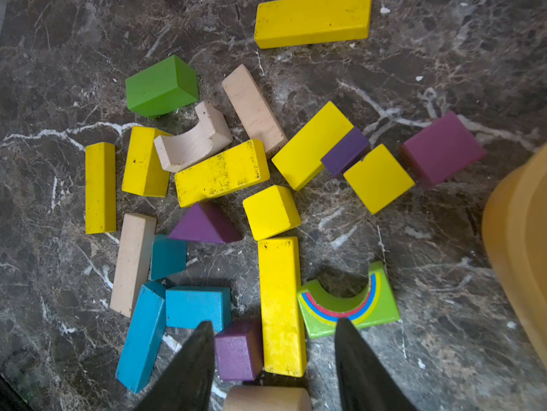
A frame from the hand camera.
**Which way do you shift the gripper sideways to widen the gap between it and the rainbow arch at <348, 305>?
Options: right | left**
left

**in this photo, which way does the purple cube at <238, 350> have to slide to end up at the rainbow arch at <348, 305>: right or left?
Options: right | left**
right

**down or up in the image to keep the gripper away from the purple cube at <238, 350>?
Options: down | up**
up

